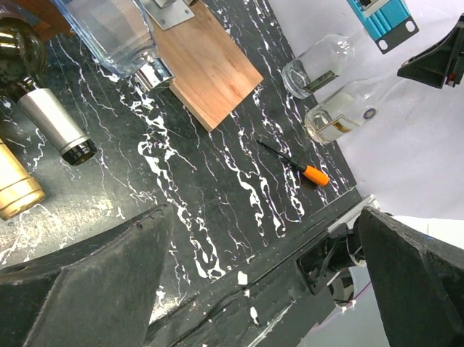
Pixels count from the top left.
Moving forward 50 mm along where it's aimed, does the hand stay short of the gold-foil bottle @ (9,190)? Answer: no
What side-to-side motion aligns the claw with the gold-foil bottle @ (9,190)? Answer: 160 mm left
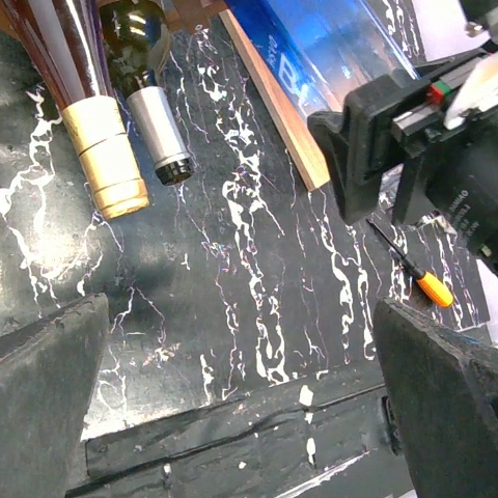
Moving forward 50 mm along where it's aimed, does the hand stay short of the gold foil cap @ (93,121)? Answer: yes
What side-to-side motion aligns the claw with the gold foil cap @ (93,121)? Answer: 78 mm left
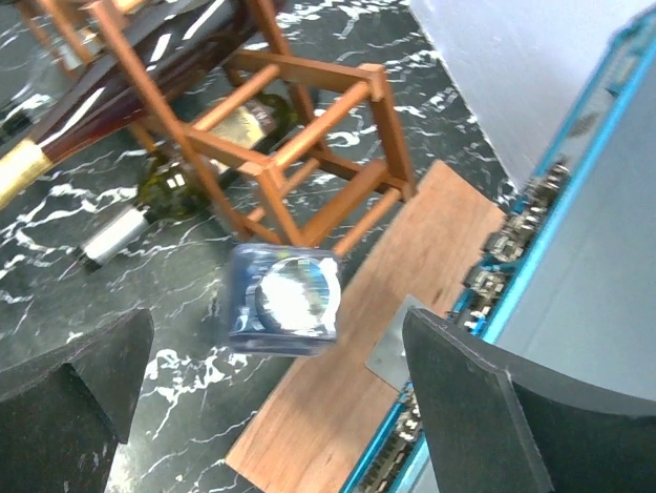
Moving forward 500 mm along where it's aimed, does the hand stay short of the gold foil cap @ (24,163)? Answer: no
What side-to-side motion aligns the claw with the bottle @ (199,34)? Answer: 64 mm left
